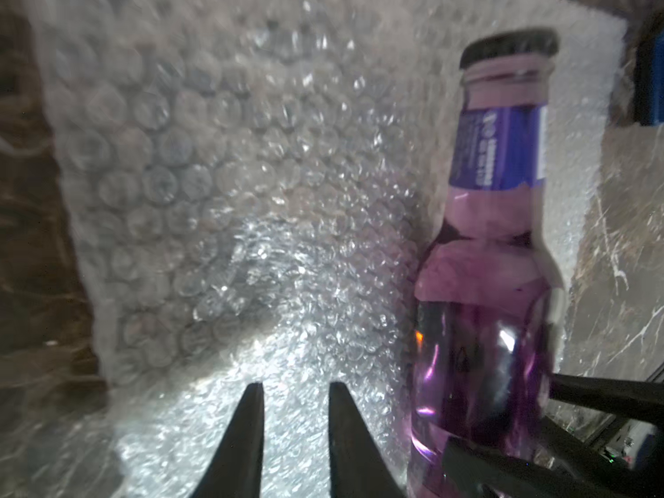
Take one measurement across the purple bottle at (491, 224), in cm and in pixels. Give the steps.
True size ≈ 14.3 cm
Opposite edges: (482, 444), (499, 35)
Apparent size = √((499 − 482)² + (444 − 35)²) = 409 px
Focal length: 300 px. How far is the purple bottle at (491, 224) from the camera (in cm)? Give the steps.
Depth = focal length × true size / apparent size = 300 × 14.3 / 409 = 10.5 cm
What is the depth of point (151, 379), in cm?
9.9
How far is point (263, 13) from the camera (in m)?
0.091
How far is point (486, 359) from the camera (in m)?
0.113
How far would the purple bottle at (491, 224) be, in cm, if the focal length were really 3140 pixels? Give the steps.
Depth = focal length × true size / apparent size = 3140 × 14.3 / 409 = 109.8 cm
